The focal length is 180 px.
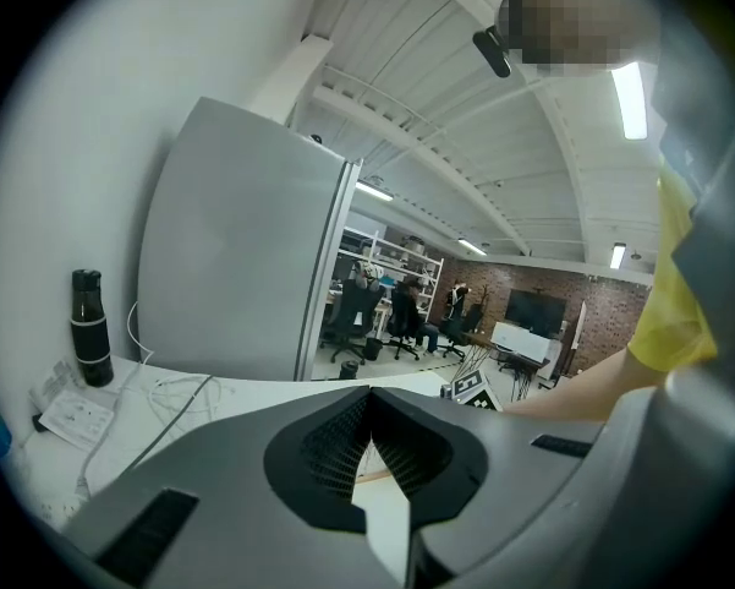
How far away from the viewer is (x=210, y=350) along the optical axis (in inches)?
17.03

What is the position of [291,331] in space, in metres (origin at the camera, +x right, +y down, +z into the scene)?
(-0.246, 0.119, 0.573)

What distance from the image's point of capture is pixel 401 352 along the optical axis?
3037 mm

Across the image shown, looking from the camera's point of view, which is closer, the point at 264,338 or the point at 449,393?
the point at 449,393

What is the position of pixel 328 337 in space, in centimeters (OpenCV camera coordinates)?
(-58.5, 63.9, 269.5)

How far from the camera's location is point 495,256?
4061mm

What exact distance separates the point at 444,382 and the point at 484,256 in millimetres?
4651

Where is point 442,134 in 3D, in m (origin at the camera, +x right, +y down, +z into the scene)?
(0.820, -1.803, 1.582)

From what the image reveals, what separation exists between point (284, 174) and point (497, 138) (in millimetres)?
2255

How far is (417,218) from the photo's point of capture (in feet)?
12.826

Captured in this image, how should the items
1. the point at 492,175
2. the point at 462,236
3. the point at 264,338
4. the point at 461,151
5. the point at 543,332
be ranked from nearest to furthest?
1. the point at 264,338
2. the point at 461,151
3. the point at 492,175
4. the point at 543,332
5. the point at 462,236

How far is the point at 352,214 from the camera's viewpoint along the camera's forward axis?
3981 millimetres

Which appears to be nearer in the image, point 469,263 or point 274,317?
point 274,317

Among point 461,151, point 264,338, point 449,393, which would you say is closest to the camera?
point 449,393

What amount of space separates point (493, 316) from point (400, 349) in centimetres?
266.7

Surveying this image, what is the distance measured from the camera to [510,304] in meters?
3.520

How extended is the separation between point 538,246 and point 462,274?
2072mm

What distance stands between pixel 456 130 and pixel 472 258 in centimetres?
361.1

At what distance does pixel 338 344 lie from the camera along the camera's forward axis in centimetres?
255.9

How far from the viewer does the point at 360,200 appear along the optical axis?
3.510 metres

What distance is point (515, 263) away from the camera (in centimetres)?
373.5

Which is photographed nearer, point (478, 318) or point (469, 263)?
point (478, 318)

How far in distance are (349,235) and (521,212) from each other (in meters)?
3.263
